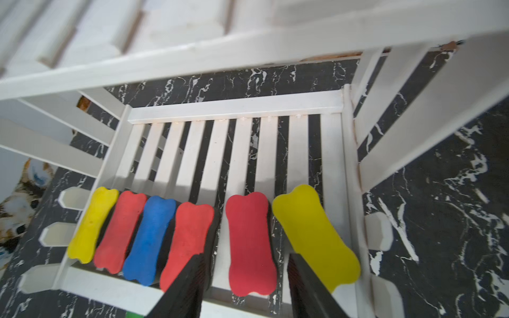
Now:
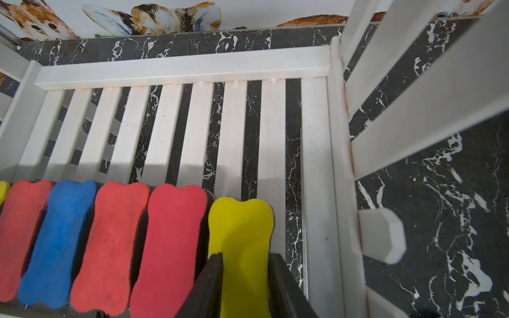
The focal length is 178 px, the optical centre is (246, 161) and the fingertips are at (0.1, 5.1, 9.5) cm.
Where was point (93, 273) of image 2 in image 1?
[175, 267]
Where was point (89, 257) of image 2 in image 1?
[172, 255]
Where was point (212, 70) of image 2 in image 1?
[252, 109]
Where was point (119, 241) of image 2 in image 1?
[192, 246]
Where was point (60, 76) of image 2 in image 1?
[144, 115]
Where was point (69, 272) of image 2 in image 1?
[155, 263]
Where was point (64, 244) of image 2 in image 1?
[152, 242]
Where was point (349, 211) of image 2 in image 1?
[358, 216]
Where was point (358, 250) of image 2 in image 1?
[364, 244]
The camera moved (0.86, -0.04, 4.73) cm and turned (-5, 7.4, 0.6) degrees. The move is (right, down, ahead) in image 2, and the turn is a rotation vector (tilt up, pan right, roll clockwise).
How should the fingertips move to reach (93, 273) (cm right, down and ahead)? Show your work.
Same point in image 1: (175, 267)
Lens distortion: small
With the camera's turn undone = (175, 267) rotated by (5, -7.4, -0.6) degrees = (152, 253)
Disparity in x = 152 − 93 = 59 px
Pixels from centre = 152 − 246 = -94 px
Depth = (focal length × move right − pixels from centre × move ahead) / disparity = (178 × 0.86 − (-94) × 4.73) / 59 = (153.08 − (-444.62)) / 59 = 597.7 / 59 = 10.1 cm
Right of the camera ≈ -8.7 cm
Down from the camera ≈ 6.0 cm
From the fingertips = (right, down, depth) − fingertips = (-8.7, 6.0, 10.1) − (0.1, 5.1, 9.5) = (-8.8, 0.9, 0.6) cm
Is that point where the fingertips would close? no
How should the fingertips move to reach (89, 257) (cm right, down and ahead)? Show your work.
Same point in image 1: (172, 255)
Lens distortion: small
With the camera's turn undone = (172, 255) rotated by (5, -7.4, -0.6) degrees = (148, 242)
Disparity in x = 148 − 89 = 59 px
Pixels from centre = 148 − 246 = -98 px
Depth = (focal length × move right − pixels from centre × move ahead) / disparity = (178 × 0.86 − (-98) × 4.73) / 59 = (153.08 − (-463.54)) / 59 = 616.62 / 59 = 10.5 cm
Right of the camera ≈ -9.3 cm
Down from the camera ≈ 5.3 cm
From the fingertips = (right, down, depth) − fingertips = (-9.3, 5.3, 10.5) − (0.1, 5.1, 9.5) = (-9.4, 0.2, 1.0) cm
Is that point where the fingertips would close? no
